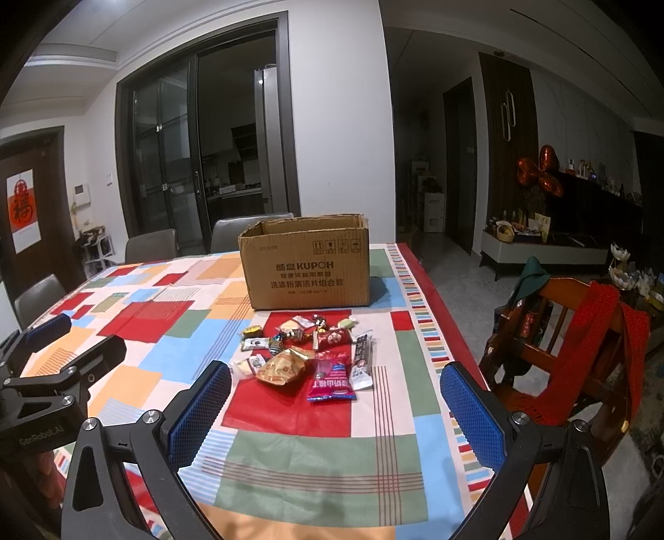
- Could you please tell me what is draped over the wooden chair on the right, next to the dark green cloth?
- A red scarf-like cloth
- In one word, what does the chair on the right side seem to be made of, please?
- Wood
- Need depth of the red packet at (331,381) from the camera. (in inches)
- 11.7in
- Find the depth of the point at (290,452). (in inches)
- 8.9in
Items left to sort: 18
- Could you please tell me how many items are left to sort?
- There are 18 items left to sort.
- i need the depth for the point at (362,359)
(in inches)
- 13.1in
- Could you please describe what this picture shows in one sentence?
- A cardboard box and a pile of packaged snacks sit on a table with a colourful patchwork tablecloth in a home, with black gripper jaws with blue pads in the foreground.
